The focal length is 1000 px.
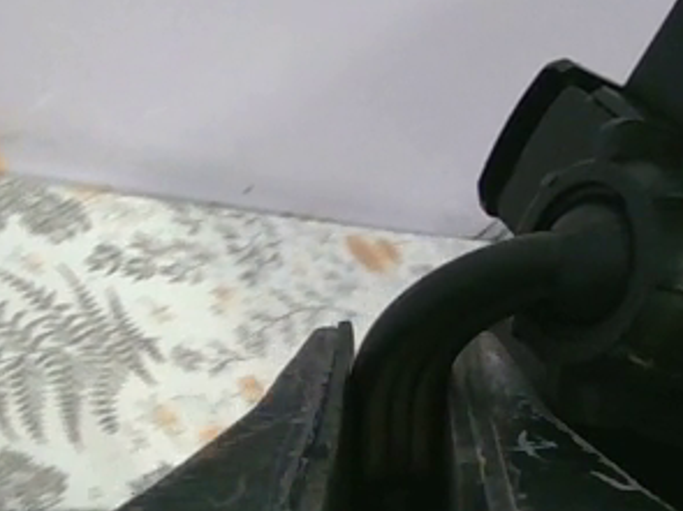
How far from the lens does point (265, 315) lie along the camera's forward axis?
61.5 centimetres

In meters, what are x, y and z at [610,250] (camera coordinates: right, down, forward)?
(0.030, -0.001, 0.109)

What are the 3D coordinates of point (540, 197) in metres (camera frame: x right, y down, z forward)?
(0.024, -0.007, 0.119)

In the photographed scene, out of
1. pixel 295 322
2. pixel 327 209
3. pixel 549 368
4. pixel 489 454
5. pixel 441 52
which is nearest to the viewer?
pixel 489 454

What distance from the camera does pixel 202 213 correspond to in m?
0.644

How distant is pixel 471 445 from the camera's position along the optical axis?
96 mm

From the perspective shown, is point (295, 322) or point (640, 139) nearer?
point (640, 139)

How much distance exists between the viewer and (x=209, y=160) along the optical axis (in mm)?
649

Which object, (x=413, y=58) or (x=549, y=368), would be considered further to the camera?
(x=413, y=58)

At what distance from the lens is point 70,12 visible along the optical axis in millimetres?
490

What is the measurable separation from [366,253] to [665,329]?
2.184ft

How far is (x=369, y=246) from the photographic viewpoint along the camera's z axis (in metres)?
0.784

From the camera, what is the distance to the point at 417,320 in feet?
0.372

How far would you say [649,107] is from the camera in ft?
0.448

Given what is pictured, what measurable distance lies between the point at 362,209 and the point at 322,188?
0.218ft

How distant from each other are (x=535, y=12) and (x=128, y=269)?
34.1cm

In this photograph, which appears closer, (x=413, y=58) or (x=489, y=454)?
(x=489, y=454)

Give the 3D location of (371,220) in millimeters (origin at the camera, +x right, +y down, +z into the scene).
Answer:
(27, -29, 831)

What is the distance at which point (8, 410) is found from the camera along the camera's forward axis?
0.431m

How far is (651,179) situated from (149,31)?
0.450 meters

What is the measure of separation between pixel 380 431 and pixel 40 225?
44.6 cm

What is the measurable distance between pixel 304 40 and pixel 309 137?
0.101 m

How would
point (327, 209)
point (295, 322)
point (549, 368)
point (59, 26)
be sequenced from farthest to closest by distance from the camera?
point (327, 209) → point (295, 322) → point (59, 26) → point (549, 368)
